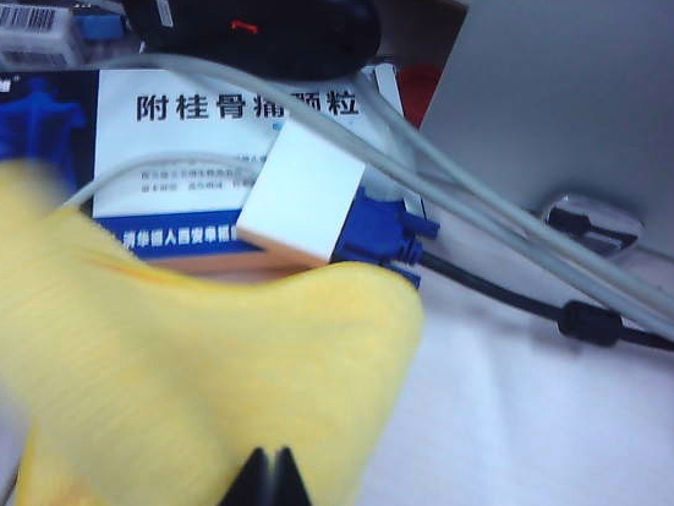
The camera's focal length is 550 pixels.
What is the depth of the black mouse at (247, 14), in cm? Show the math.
Physical size ~ 11.0 cm
Edge pixels: (125, 14), (377, 14)
Size in the image = 377 - 125 = 252 px
Depth = focal length * physical size / size in the image = 550 * 11.0 / 252 = 24.0 cm
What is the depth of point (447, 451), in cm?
22.3
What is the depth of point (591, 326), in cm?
23.0
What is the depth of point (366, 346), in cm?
18.2
